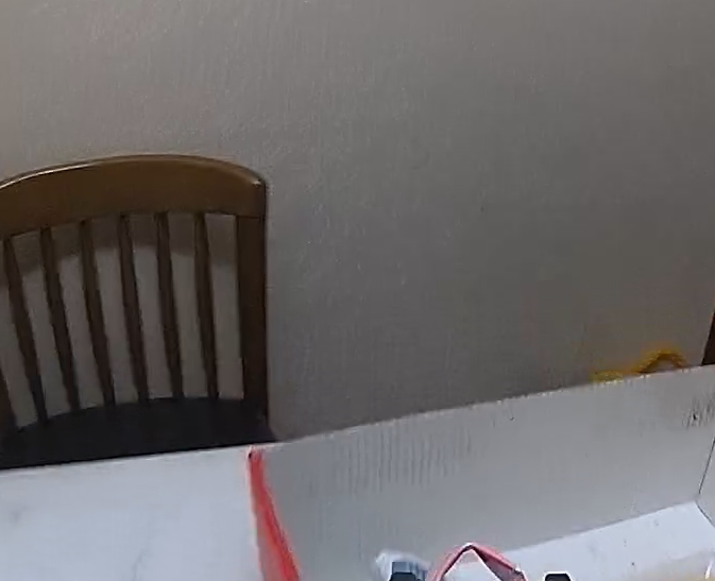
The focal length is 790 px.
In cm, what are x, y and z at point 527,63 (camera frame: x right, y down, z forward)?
(24.4, -34.6, 114.3)

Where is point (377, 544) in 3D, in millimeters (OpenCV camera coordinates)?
(9, 133, 404)

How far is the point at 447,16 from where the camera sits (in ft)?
3.565

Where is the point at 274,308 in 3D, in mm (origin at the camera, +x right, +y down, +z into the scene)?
(-129, 26, 1229)

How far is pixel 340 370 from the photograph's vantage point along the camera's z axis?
1.306 meters

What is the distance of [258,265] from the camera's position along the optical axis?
1.067 metres

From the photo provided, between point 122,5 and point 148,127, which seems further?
point 148,127

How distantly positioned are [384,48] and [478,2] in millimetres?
152

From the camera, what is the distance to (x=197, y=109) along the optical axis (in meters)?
1.067

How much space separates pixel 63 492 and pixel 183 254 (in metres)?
0.639

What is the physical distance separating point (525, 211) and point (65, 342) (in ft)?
2.410

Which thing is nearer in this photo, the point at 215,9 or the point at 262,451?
the point at 262,451

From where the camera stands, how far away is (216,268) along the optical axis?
110.6 cm

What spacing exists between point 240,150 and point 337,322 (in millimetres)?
323

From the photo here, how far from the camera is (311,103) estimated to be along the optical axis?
110.3 centimetres

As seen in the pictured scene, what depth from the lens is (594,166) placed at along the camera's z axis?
1.247 metres

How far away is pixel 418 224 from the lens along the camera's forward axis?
1227 mm

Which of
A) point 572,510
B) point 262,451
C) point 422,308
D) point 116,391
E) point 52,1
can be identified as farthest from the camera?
point 422,308

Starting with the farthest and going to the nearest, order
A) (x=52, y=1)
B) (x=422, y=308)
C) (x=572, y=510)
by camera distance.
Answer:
(x=422, y=308), (x=52, y=1), (x=572, y=510)

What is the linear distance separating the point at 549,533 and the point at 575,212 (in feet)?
3.006

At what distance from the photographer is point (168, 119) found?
1.064 metres

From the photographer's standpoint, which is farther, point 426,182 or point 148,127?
point 426,182

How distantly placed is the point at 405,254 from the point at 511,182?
0.661ft
